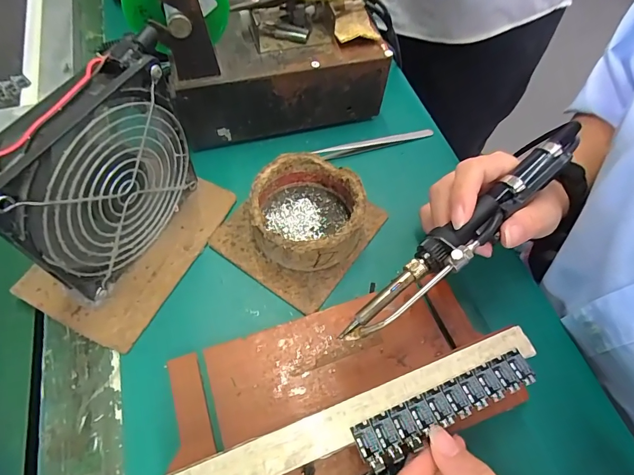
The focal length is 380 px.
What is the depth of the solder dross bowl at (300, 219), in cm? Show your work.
Opposite edges: (307, 152), (307, 272)
Real size across the line of sight ≈ 9.0 cm
Apparent size = 272 - 152 = 120 px
Depth = focal length · real size / apparent size = 380 · 9.0 / 120 = 28.5 cm
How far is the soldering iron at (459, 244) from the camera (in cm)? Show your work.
Opposite edges: (346, 339), (581, 127)
Real size across the line of sight ≈ 18.9 cm
Apparent size = √((581 - 346)² + (339 - 127)²) = 316 px
Depth = focal length · real size / apparent size = 380 · 18.9 / 316 = 22.7 cm
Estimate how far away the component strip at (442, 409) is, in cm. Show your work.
Opposite edges: (361, 457), (534, 373)
Real size across the line of sight ≈ 10.4 cm
Apparent size = √((534 - 361)² + (457 - 373)²) = 192 px
Depth = focal length · real size / apparent size = 380 · 10.4 / 192 = 20.6 cm
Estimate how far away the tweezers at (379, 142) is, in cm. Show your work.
Opposite edges: (320, 155), (433, 131)
Real size across the line of sight ≈ 10.6 cm
Apparent size = √((433 - 320)² + (155 - 131)²) = 116 px
Depth = focal length · real size / apparent size = 380 · 10.6 / 116 = 34.7 cm
